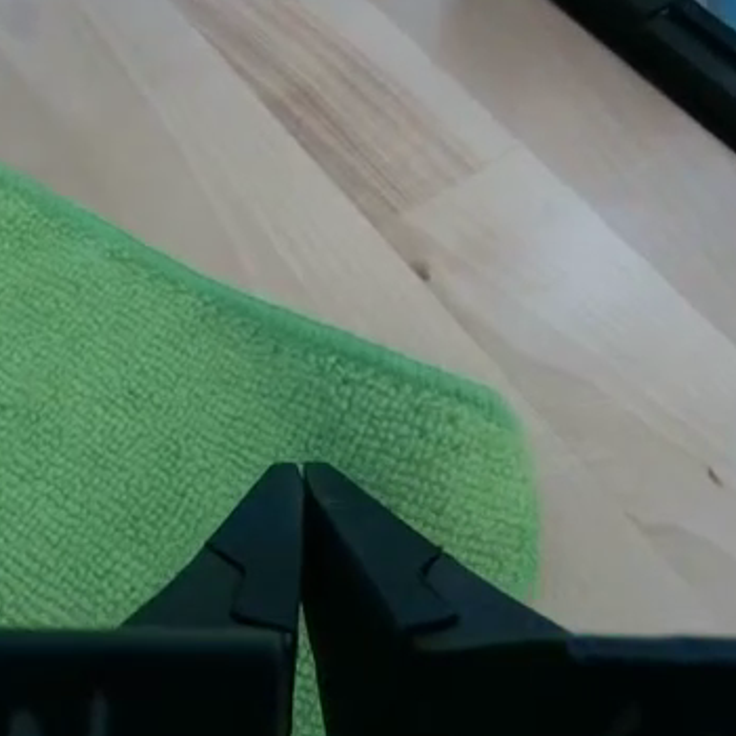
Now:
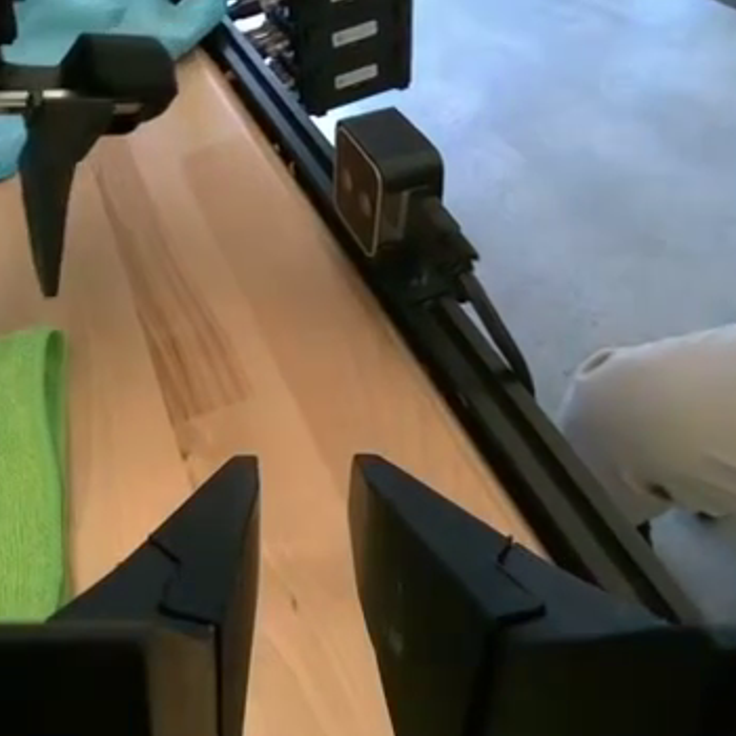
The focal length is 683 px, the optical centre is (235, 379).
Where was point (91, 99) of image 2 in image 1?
out of view
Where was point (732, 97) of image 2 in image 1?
out of view
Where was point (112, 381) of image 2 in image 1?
[230, 164]
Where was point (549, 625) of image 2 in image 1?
on the gripper
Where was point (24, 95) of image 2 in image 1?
out of view
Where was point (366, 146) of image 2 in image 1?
out of view
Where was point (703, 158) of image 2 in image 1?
out of view
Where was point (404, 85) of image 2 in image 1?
out of view
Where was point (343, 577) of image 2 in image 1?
out of view
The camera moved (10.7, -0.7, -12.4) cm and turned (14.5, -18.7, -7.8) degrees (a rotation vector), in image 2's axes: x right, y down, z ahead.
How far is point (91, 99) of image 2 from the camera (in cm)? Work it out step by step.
In image 1: out of view, so can't triangulate
Estimated depth ~ 27.0 cm
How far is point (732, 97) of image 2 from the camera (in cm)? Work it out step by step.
In image 1: out of view, so can't triangulate
Estimated depth ~ 173.3 cm
